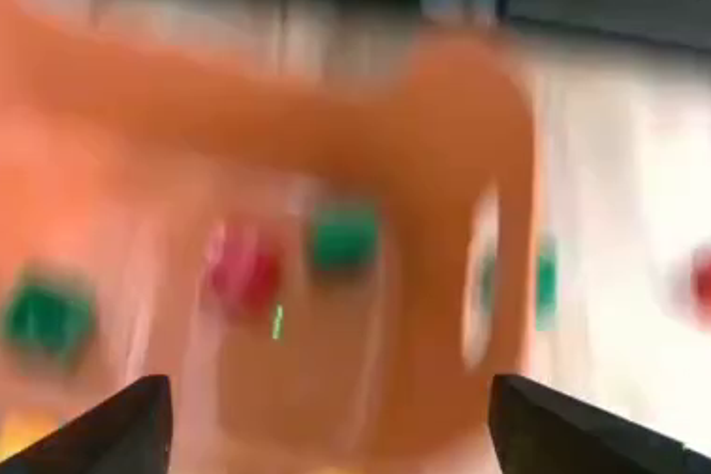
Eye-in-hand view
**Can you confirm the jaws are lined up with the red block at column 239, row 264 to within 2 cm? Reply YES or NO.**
NO

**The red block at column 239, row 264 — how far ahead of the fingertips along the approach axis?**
Looks like 19.4 cm.

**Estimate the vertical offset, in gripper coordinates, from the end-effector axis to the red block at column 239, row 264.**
Move 3.7 cm down.

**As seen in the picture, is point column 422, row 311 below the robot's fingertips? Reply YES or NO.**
NO.

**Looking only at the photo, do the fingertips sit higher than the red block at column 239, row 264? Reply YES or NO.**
NO.

